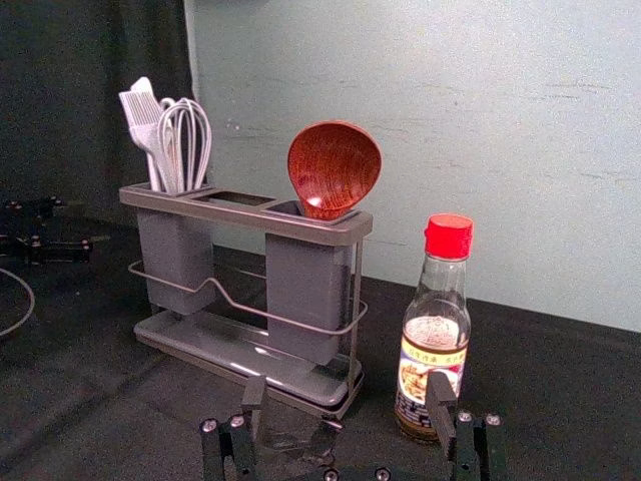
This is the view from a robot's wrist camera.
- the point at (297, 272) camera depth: 0.300 m.
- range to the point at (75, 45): 0.777 m.
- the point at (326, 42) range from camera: 0.805 m.
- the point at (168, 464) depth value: 0.276 m.
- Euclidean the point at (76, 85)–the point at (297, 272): 0.773 m.
